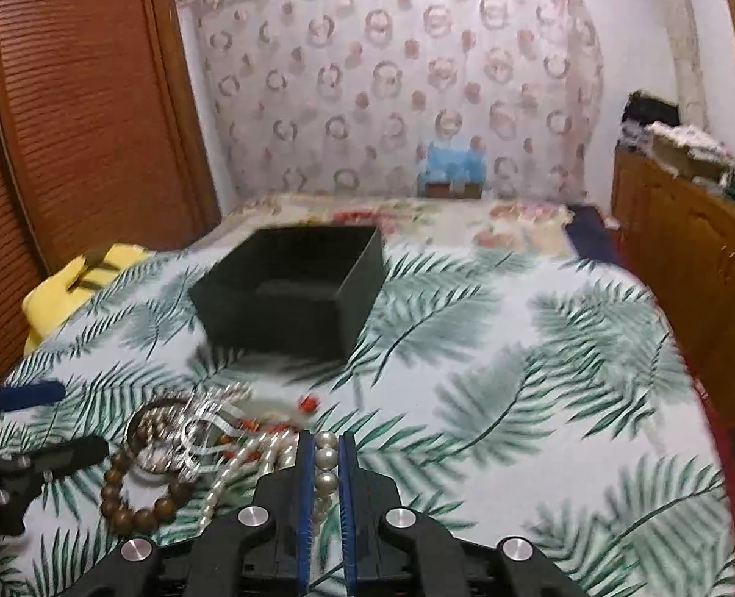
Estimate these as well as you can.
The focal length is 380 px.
Pick the nearer of the spot at (168,255) and the spot at (277,30). Return JSON. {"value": "spot at (168,255)"}
Compute the depth of the spot at (83,256) in camera coordinates. I need it in cm. No need to be exact. Return JSON. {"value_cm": 65}
how far apart the spot at (277,30) and the spot at (83,256)
I need it in cm. No need to be exact. Return JSON. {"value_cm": 183}
Of the spot at (274,397) and the spot at (155,111), which sits deeper in the scene? Return JSON. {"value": "spot at (155,111)"}
Tell me the distance between the spot at (168,255) and the spot at (469,175). I need it in cm. No need to be exact. Return JSON. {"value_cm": 176}
the spot at (34,366) further from lens than the spot at (469,175)
Return JSON. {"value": false}
